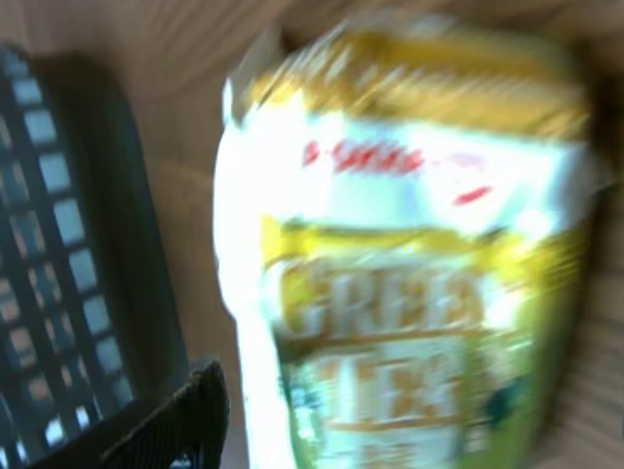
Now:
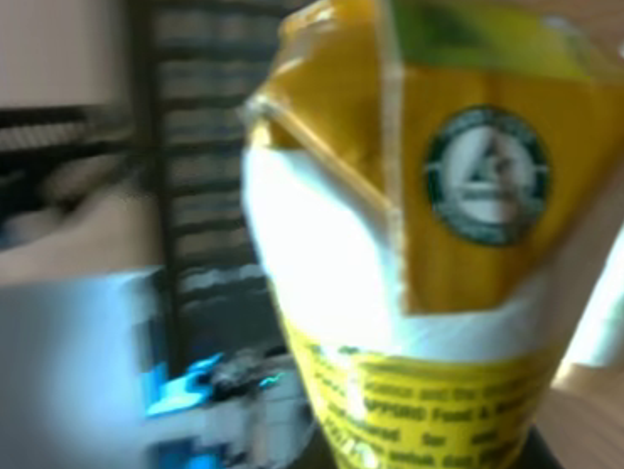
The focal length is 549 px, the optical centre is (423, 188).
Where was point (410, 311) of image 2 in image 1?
moved
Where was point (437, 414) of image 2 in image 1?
moved
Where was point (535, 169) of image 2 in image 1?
moved
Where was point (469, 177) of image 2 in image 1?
moved
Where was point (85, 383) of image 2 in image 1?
out of view
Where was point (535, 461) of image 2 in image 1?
on the gripper
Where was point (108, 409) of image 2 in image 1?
out of view
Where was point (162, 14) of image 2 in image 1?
out of view
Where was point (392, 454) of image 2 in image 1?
moved
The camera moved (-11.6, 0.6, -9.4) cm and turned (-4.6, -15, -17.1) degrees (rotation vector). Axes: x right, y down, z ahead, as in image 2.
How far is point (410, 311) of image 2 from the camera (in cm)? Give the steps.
In image 1: it moved, so can't triangulate
Depth by eye ≈ 5.7 cm
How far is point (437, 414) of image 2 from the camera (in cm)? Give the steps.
In image 1: it moved, so can't triangulate
Depth by eye ≈ 5.9 cm
